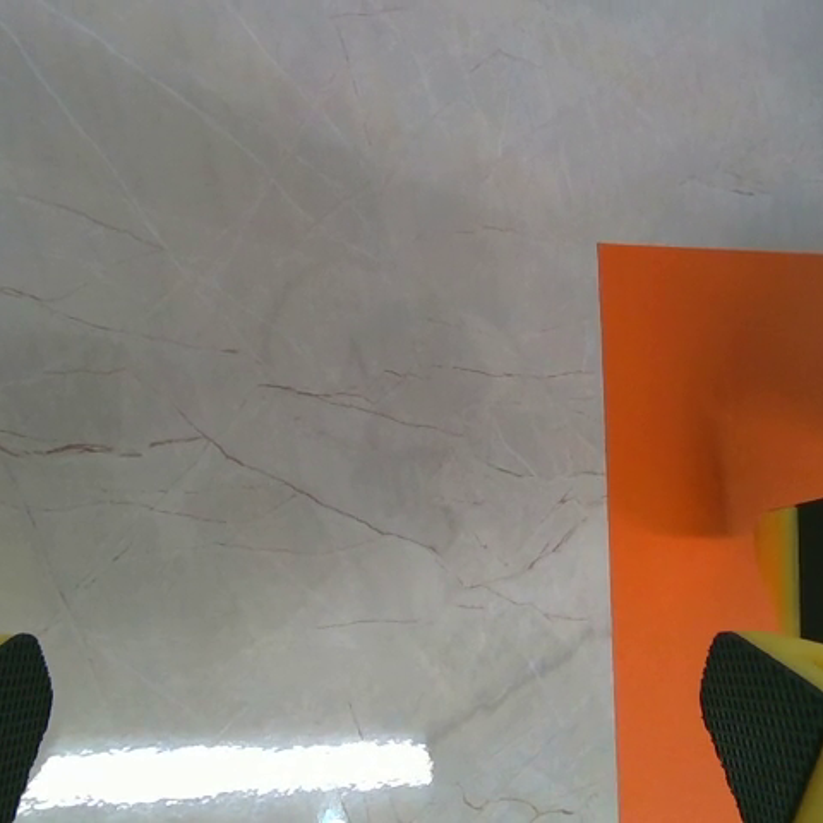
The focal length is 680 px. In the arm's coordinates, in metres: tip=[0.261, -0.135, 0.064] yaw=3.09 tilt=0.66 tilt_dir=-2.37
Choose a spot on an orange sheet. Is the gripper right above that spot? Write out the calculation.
Orange sheet: pixel (767, 372)
Going straight down, the gripper lands at: (258, 591)
Offset right in the image ≈ 0.158 m
Offset up in the image ≈ 0.048 m
Image right, in the arm's axes = (cos(yaw), sin(yaw)) = (cos(3.09), sin(3.09)) = (-0.999, 0.052)
Image up, in the arm's axes = (-sin(yaw), cos(yaw)) = (-0.052, -0.999)
Move = offset right * image right + offset up * image up = 0.158 * (-0.999, 0.052) + 0.048 * (-0.052, -0.999) = (-0.160, -0.040) m
New position = tip + move = (0.261, -0.135) + (-0.160, -0.040) = (0.101, -0.175) m
Length of the move = sqrt((-0.160)^2 + (-0.040)^2) = 0.165 m
Lined up (within 0.02 m)? 0.165 >= 0.02, so no
